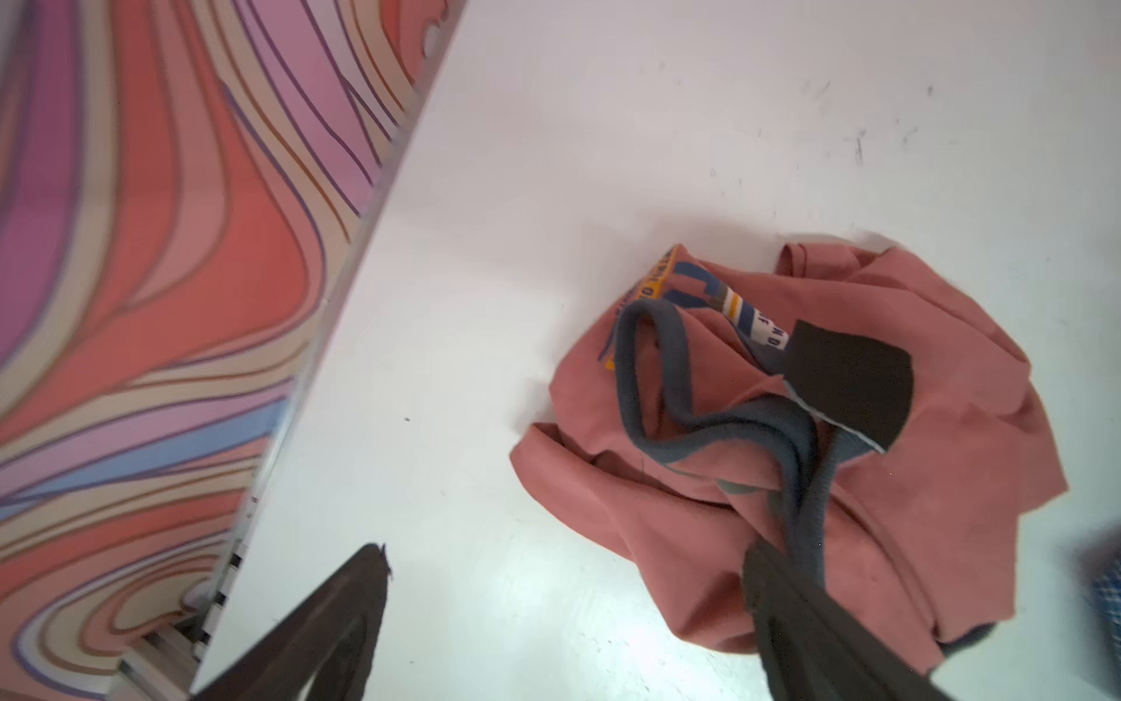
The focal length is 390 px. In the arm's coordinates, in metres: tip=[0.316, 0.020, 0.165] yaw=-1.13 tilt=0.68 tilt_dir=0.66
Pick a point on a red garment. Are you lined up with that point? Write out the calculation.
Red garment: pixel (928, 505)
Going straight down, the gripper lands at: (596, 497)
Gap right in the image ≈ 0.124 m
Gap up in the image ≈ 0.005 m, after correcting for the viewing angle (in raw pixels, the point is below the landing spot)
Image right, in the arm's axes = (cos(yaw), sin(yaw)) = (cos(-1.13), sin(-1.13)) = (0.427, -0.904)
Image up, in the arm's axes = (-sin(yaw), cos(yaw)) = (0.904, 0.427)
Move = gap right × image right + gap up × image up = 0.124 × (0.427, -0.904) + 0.005 × (0.904, 0.427) = (0.057, -0.110) m
Goal = tip + move = (0.316, 0.020) + (0.057, -0.110) = (0.373, -0.090) m
Distance to move = √(0.057² + (-0.110)²) = 0.124 m
Lined up (within 0.02 m)? 0.124 ≥ 0.02, so no
